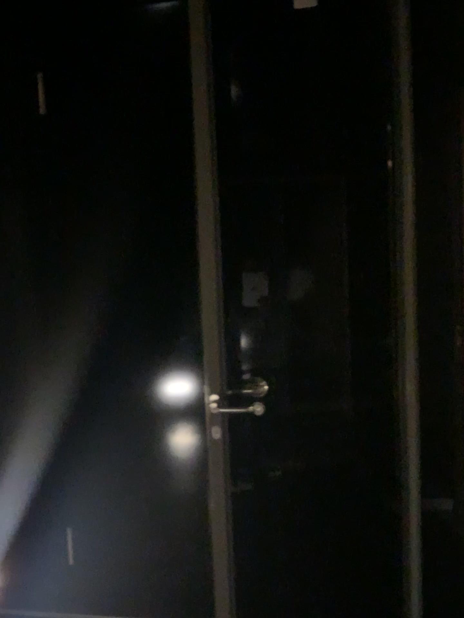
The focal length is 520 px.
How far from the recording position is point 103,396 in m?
2.12

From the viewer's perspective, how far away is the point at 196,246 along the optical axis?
6.41 ft

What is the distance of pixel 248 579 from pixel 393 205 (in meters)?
1.54

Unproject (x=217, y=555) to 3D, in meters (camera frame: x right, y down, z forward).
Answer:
(-0.05, 0.98, 2.02)

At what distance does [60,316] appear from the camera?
2.13 metres

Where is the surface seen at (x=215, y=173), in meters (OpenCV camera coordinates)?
(-0.05, -0.44, 1.78)

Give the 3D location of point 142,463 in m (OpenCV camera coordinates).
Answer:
(-0.36, 0.66, 2.12)

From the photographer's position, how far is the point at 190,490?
2090 millimetres

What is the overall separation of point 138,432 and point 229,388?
461 mm

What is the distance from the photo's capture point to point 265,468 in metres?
2.03

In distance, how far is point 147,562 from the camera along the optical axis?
7.03 feet

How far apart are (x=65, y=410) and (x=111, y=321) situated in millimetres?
430

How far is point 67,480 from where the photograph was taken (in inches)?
85.8

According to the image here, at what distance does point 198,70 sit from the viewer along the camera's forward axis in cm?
176

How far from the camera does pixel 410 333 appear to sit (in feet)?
6.15

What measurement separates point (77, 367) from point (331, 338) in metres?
1.03

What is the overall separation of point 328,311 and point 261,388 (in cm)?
39

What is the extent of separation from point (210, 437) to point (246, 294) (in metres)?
0.53
